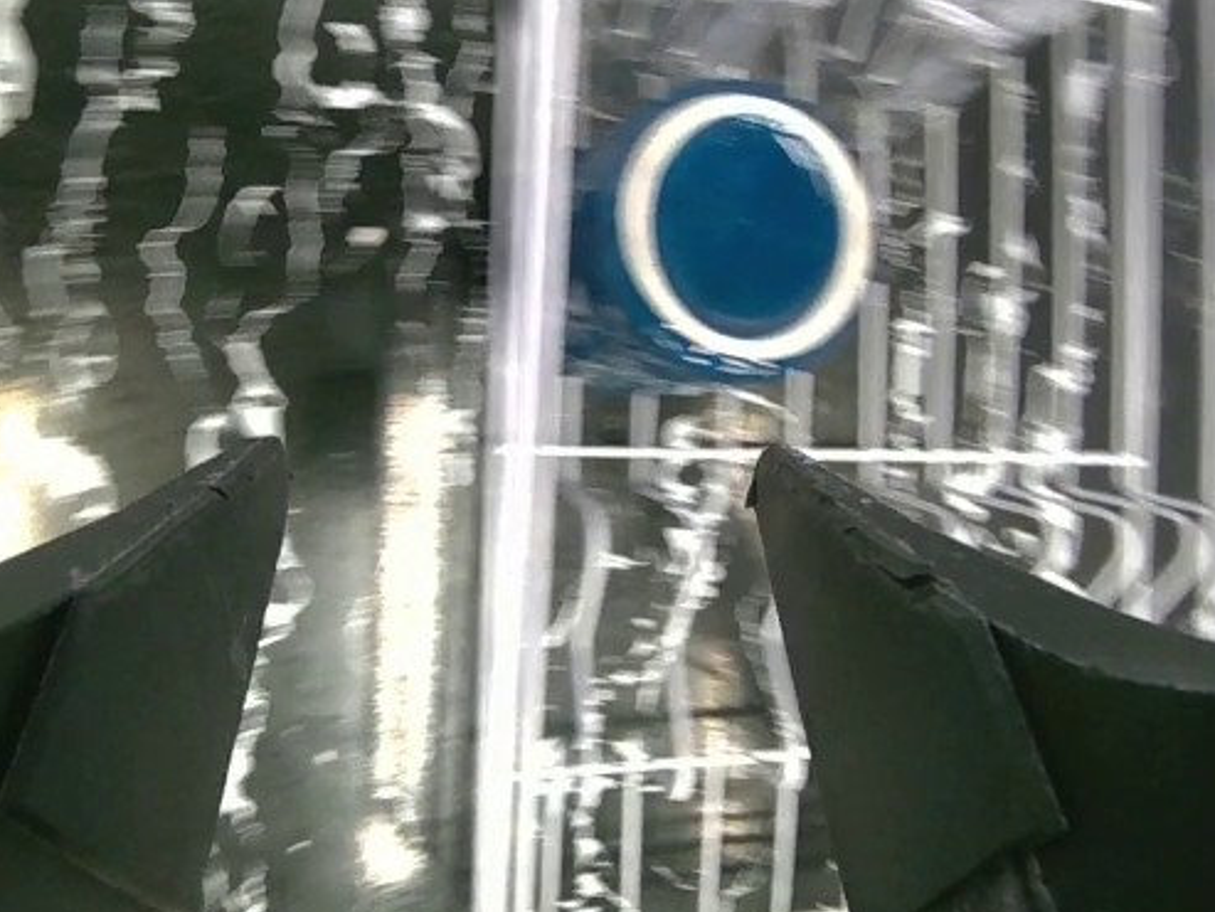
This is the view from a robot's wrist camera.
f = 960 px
**Question:** Width across the dark blue mug, please. A rough figure will do.
**Answer:** ~3 inches

**Question:** If I drew a straight line from the dark blue mug seen at column 720, row 218 to the dish rack seen at column 1070, row 383, how long would it be? A rough figure will do.
**Answer:** ~10 inches

**Question:** Which is at a greater distance from the camera, the dish rack or the dark blue mug?
**Answer:** the dish rack

